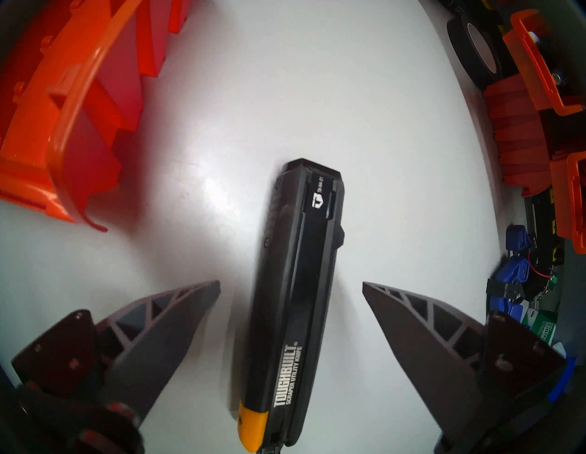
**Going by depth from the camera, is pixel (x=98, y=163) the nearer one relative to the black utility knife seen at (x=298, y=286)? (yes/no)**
yes

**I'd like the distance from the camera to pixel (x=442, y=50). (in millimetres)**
approximately 213 millimetres

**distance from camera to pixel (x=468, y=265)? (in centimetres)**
approximately 22.1 centimetres

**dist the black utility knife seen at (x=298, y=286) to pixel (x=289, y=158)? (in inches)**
approximately 2.9 inches

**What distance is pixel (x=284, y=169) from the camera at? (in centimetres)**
approximately 12.1 centimetres

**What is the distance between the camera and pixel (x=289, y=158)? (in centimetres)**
approximately 13.3 centimetres

